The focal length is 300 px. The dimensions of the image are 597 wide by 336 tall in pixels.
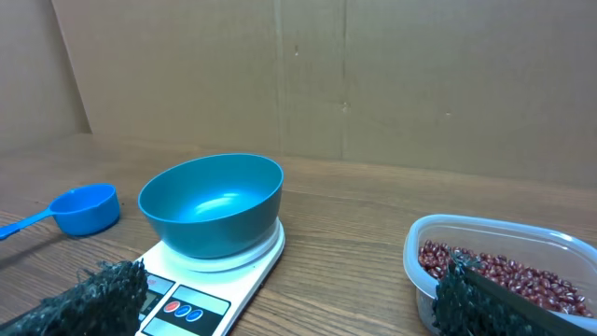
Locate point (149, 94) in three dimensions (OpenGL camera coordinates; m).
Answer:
(-0.383, 0.188, -0.789)

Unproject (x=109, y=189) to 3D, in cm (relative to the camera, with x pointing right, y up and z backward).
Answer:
(-29.7, -3.6, -48.0)

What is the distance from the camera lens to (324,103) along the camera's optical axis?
620 mm

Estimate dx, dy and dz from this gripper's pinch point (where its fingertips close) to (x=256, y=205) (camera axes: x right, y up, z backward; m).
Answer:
(-0.040, -0.004, -0.207)

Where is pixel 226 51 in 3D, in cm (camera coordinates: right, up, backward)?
(-15.2, 25.0, -65.7)

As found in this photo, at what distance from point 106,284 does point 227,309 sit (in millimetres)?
241

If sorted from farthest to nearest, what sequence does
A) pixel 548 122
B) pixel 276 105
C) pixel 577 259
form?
pixel 276 105, pixel 548 122, pixel 577 259

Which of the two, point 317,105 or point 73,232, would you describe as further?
point 317,105

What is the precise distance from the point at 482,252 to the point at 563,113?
33.2cm

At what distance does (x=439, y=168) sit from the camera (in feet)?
1.91

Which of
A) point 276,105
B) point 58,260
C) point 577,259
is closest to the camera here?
point 577,259

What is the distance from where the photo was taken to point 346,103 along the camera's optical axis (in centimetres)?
60.3

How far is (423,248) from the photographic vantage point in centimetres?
31.1

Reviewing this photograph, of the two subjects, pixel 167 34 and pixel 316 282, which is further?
pixel 167 34

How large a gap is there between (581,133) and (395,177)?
291 millimetres

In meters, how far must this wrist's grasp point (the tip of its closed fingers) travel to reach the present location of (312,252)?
0.30

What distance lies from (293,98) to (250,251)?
15.45 inches

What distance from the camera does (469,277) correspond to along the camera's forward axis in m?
0.08

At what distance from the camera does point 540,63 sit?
46.3 centimetres

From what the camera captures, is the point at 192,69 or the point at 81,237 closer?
the point at 81,237

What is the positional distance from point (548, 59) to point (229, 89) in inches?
23.02

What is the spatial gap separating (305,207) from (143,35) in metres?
0.59

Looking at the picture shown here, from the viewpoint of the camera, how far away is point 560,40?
44.5cm

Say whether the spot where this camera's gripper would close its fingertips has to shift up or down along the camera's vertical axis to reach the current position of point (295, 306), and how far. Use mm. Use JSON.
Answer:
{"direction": "down", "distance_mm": 111}

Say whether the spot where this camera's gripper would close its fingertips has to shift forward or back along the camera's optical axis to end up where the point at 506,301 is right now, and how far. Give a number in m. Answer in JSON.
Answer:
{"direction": "back", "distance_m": 0.026}

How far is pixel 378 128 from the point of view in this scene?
598 millimetres

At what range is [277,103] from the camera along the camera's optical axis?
0.66 m
